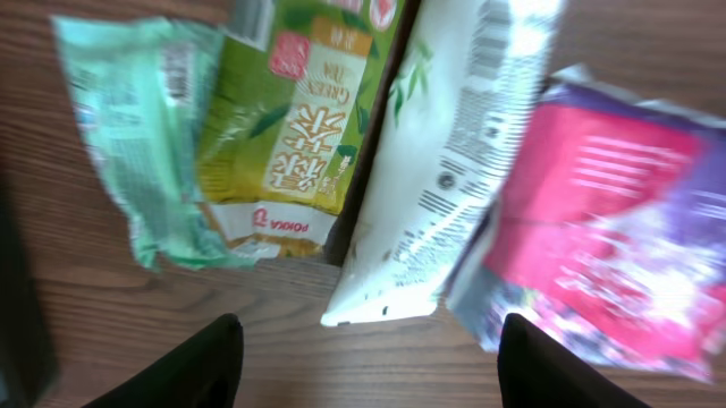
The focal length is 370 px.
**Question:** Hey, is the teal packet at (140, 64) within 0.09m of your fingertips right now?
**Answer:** no

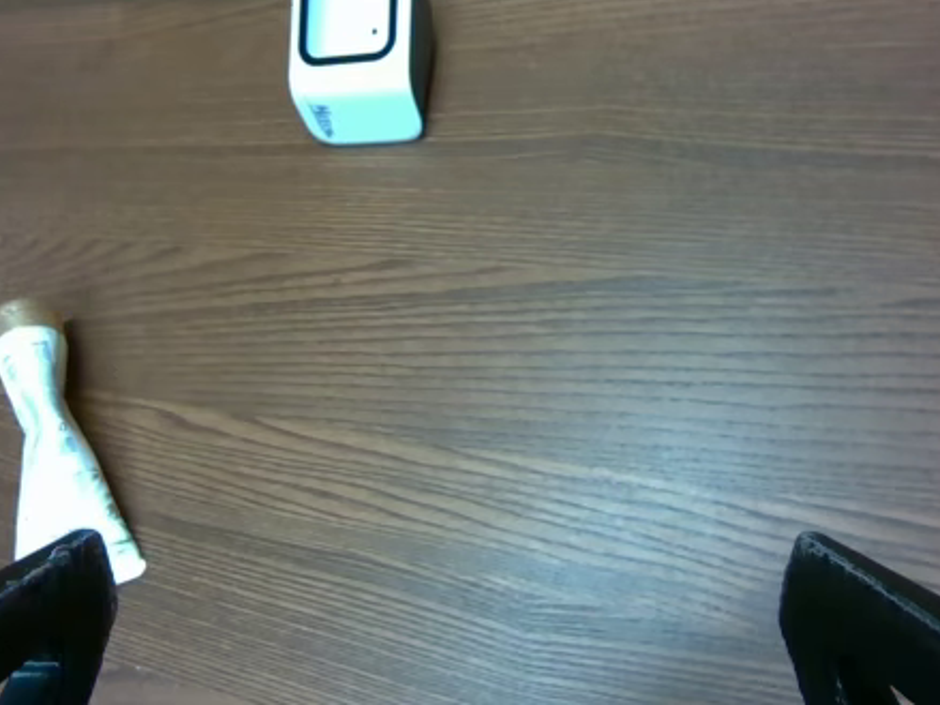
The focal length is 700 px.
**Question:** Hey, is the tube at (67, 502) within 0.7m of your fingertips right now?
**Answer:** yes

